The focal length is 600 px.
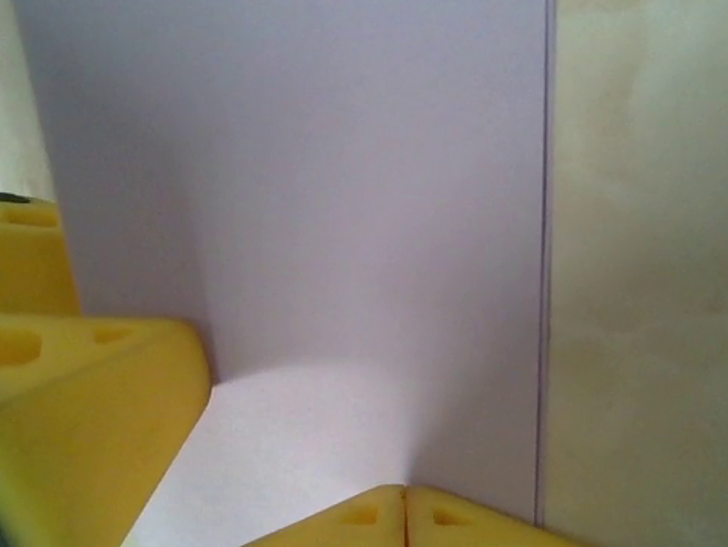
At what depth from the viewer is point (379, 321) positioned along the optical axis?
83 mm

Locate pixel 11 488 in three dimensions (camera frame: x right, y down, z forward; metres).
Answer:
(-0.040, 0.024, 0.069)

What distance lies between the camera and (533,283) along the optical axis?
2.62 inches

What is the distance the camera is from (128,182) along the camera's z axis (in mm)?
101

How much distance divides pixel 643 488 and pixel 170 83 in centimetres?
8.3

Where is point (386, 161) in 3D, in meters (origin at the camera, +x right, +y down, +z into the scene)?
(0.003, -0.014, 0.074)

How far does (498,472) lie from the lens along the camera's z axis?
7.8 centimetres

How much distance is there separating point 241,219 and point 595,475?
0.198 ft

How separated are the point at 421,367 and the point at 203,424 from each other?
56 millimetres

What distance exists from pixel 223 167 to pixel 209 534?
87mm

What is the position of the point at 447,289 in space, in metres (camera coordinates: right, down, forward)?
(0.011, 0.002, 0.075)

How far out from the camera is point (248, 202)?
9.0 cm

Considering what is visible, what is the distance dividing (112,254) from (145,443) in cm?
3.8

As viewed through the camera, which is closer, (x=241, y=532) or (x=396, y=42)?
(x=396, y=42)

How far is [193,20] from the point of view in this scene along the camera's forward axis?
0.279 feet

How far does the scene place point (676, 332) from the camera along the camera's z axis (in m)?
0.057

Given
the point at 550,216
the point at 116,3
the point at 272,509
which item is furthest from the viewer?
the point at 272,509

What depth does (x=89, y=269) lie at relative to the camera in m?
0.115

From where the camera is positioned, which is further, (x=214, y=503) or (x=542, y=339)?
(x=214, y=503)

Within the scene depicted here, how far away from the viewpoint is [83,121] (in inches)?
4.00

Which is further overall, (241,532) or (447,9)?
(241,532)

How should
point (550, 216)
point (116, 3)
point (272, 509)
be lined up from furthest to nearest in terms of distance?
point (272, 509) > point (116, 3) > point (550, 216)

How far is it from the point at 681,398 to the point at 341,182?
0.156ft
